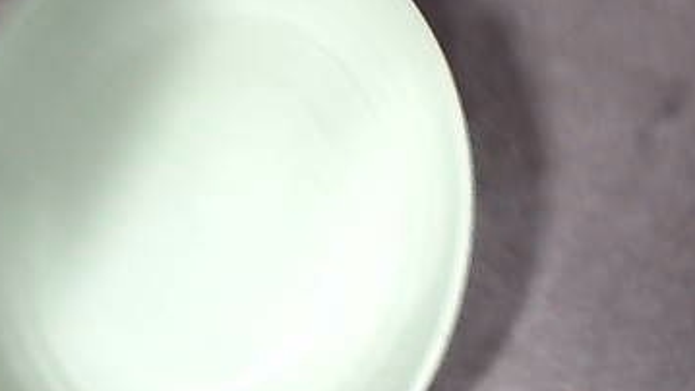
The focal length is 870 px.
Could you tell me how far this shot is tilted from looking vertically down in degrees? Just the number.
25
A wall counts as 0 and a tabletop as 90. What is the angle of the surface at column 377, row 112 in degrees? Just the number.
71
